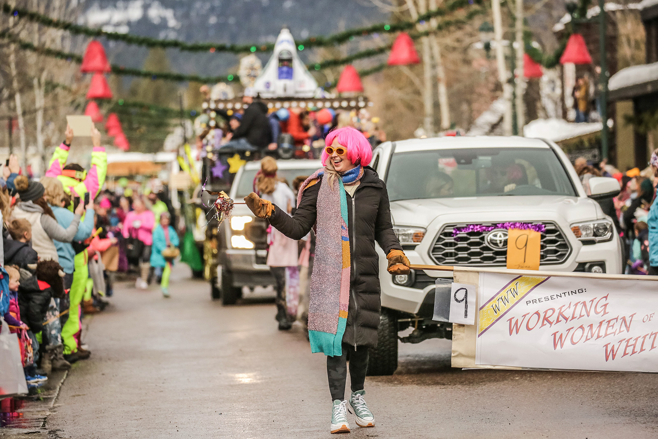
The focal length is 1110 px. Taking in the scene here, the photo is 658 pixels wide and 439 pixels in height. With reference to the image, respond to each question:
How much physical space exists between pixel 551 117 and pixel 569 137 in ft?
58.7

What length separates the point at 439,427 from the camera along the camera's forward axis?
707 cm

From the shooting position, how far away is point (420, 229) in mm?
8812

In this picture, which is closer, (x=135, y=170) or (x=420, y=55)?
(x=420, y=55)

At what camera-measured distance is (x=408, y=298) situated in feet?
28.6

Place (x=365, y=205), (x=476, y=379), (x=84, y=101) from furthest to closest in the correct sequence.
(x=84, y=101) > (x=476, y=379) > (x=365, y=205)

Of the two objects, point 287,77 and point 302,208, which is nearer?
point 302,208

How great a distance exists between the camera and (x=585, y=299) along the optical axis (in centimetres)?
758

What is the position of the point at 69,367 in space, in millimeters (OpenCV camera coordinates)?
(-2448, 1396, 10477)

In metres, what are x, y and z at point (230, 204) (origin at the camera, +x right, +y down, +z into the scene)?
(-0.61, -0.09, 6.86)

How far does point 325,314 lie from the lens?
6965 mm

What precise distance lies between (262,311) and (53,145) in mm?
40564

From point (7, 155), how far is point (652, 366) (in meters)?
13.8

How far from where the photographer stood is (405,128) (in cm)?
7550

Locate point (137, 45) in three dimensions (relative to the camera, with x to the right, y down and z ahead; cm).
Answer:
(-475, -432, 2753)

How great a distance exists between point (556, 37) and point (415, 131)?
25.5 meters

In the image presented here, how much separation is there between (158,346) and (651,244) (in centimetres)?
558

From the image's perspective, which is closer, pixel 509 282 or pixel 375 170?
pixel 509 282

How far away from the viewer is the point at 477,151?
10.1 meters

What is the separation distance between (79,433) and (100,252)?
1182 cm

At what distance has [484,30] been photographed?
2973 centimetres

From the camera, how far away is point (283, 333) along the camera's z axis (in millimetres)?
12867

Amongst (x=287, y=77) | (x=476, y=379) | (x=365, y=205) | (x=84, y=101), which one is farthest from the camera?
(x=84, y=101)
